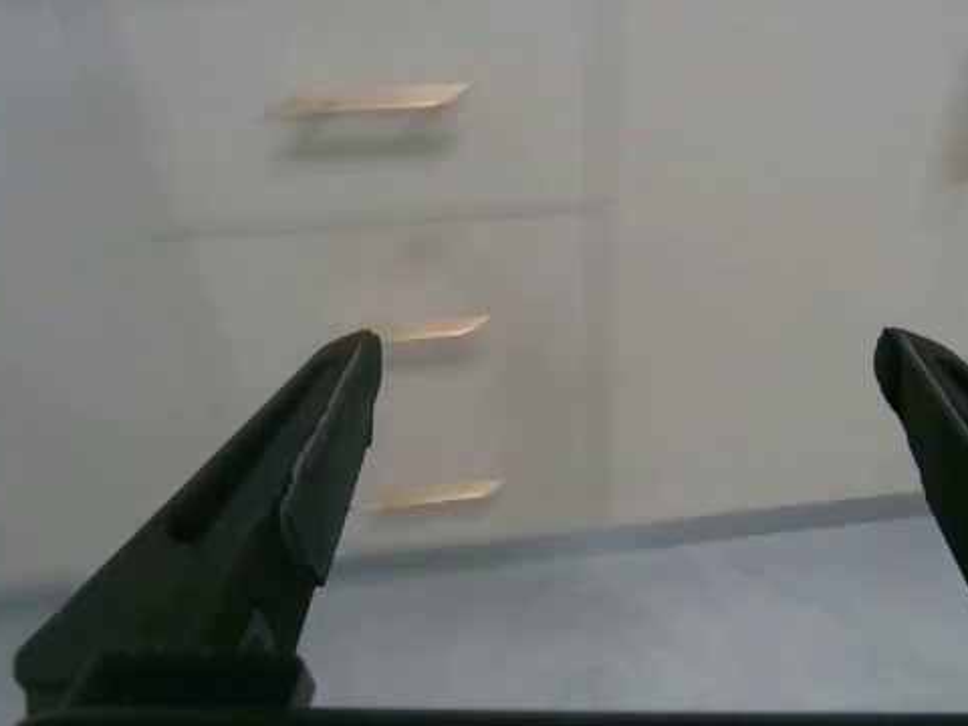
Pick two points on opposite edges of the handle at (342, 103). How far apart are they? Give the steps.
Physical span ≈ 15.9 cm
Endpoints: (276, 108), (460, 95)
Span in pixels = √((460 − 276)² + (108 − 95)²) = 184 px
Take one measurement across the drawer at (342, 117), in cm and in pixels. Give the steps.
Physical span ≈ 39.2 cm
Endpoints: (132, 117), (583, 117)
Span in pixels = 583 − 132 = 451 px
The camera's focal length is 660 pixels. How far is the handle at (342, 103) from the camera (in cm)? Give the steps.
Distance from the camera = focal length × physical span / span in pixels = 660 × 15.9 / 184 = 57.0 cm
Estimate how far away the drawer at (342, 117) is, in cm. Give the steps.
Distance from the camera = focal length × physical span / span in pixels = 660 × 39.2 / 451 = 57.4 cm
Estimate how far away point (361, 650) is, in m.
0.828
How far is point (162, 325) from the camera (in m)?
0.663
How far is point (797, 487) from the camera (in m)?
1.008
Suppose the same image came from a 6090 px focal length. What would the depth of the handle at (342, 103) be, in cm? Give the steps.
Distance from the camera = focal length × physical span / span in pixels = 6090 × 15.9 / 184 = 526.3 cm
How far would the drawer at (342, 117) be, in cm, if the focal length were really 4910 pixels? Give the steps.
Distance from the camera = focal length × physical span / span in pixels = 4910 × 39.2 / 451 = 426.8 cm
